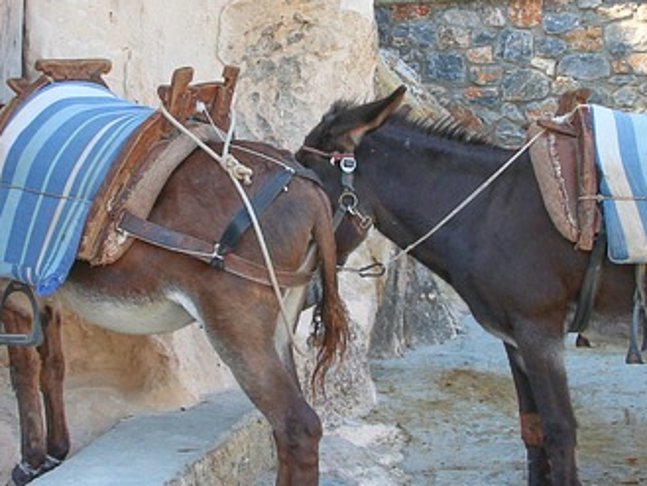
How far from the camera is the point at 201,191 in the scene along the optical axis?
5009 mm

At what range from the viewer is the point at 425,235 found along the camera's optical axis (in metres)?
5.67

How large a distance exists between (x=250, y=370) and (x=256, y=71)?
2449mm

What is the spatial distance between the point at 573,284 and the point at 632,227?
328mm

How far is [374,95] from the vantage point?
8.85 meters

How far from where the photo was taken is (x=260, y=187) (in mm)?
5000

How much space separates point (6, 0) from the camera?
276 inches

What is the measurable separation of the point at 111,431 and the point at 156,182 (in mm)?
1392

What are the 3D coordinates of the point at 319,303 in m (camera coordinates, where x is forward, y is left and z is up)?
(5.28, 0.01, -0.22)

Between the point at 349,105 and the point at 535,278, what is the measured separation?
976 millimetres

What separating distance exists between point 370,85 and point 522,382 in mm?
2292

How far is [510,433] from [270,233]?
2532 millimetres

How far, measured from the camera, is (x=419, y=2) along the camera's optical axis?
12.2 m

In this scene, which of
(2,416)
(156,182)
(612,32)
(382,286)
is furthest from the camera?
(612,32)

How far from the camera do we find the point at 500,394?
7.72 metres

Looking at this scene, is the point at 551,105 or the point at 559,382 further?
the point at 551,105

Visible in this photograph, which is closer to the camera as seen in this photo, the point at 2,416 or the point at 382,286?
the point at 2,416

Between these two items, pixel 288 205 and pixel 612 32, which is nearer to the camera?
pixel 288 205

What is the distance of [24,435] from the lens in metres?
5.74

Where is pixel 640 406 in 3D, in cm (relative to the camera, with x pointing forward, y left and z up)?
(746, -158, -82)

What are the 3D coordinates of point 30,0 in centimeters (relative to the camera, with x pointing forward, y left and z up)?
(677, 133, 110)

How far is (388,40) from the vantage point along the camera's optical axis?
1228 cm

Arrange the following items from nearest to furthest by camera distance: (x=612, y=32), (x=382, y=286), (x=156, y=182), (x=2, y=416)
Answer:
(x=156, y=182), (x=2, y=416), (x=382, y=286), (x=612, y=32)
